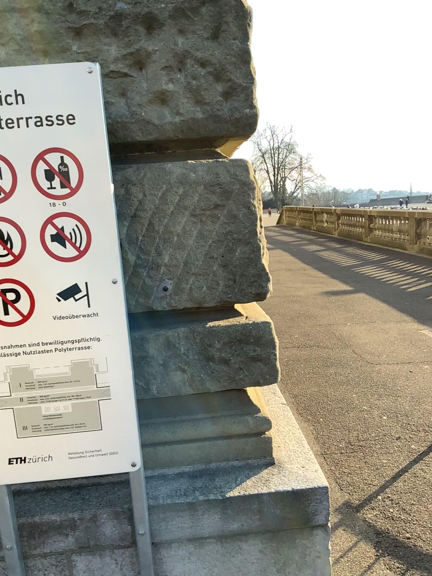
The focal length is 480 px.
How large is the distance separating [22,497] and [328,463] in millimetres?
2043

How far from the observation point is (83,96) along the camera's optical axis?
1217 millimetres

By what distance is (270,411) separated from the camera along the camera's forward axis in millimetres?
1816

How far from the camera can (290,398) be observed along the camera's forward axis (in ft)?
12.4

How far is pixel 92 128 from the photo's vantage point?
47.3 inches

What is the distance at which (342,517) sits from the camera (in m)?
2.40

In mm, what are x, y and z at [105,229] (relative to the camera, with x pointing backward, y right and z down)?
(-1237, -283, -135)

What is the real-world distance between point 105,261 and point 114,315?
15 centimetres

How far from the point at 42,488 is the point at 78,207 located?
0.80 m

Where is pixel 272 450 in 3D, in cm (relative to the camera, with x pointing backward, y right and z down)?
(-168, 20, 59)

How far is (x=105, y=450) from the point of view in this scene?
1.36m

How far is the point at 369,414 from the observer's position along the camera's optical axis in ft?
11.5

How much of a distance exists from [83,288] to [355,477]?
2.18 metres

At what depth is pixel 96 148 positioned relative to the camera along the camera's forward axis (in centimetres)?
120

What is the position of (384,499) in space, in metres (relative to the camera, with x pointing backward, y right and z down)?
(-2.53, 0.90, 1.15)

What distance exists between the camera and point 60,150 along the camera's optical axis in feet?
3.95
